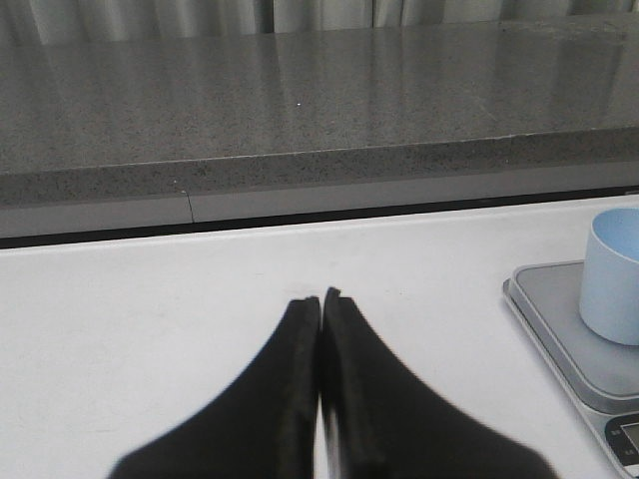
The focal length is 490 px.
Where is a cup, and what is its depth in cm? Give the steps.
Position in the image: (609, 299)
Endpoints: (609, 210), (609, 339)
Apparent size = 339 - 210 = 129 px
Actual size ≈ 9.6 cm
Depth = focal length · actual size / apparent size = 490 · 9.6 / 129 = 36.5 cm
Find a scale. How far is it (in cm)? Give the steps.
Position in the image: (595, 368)
Endpoints: (561, 383), (620, 345)
Apparent size = √((620 - 561)² + (383 - 345)²) = 70 px
Actual size ≈ 5.2 cm
Depth = focal length · actual size / apparent size = 490 · 5.2 / 70 = 36.4 cm
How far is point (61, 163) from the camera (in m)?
0.540
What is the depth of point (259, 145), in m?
0.563
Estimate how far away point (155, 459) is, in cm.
5.9
